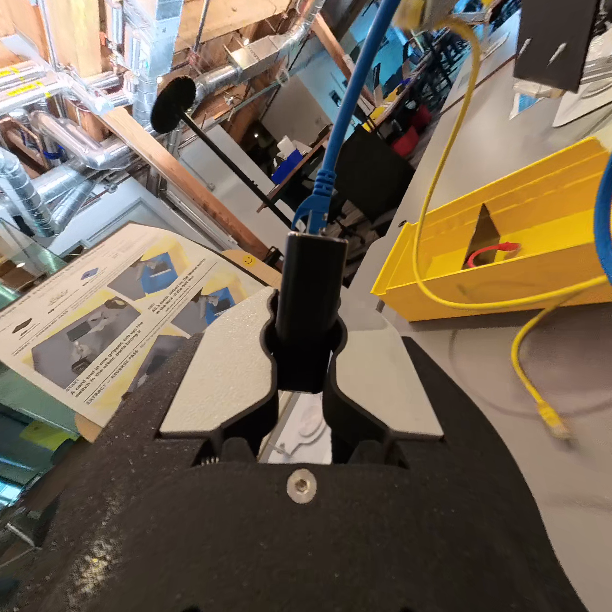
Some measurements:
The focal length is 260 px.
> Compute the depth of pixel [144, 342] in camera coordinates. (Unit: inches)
Looks like 14.1 in.
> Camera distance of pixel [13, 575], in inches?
I'd say 122.5 in.
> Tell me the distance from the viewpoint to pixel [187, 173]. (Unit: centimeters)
Roughly 280.8 cm.
